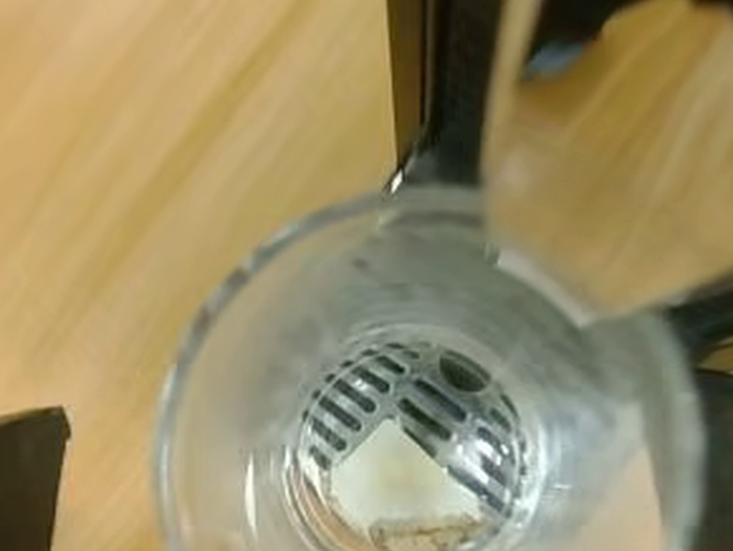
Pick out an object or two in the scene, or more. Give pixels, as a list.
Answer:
- clear glass (420, 443)

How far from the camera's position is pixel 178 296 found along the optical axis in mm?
208

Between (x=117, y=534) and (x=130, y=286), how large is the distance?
0.223 feet

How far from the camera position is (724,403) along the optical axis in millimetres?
98

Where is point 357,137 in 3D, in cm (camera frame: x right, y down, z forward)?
(-0.2, -3.6, 21.6)

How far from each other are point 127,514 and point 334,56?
0.446ft

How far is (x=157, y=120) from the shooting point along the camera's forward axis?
8.58 inches

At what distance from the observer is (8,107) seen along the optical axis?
8.64 inches

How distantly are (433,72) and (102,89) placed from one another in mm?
125

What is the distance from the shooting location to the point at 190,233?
0.211m

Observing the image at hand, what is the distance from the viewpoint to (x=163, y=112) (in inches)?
8.60

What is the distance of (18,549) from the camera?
96mm

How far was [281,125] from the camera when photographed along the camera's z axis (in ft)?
0.712

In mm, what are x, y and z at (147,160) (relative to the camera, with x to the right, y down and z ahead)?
(-59, -30, 216)
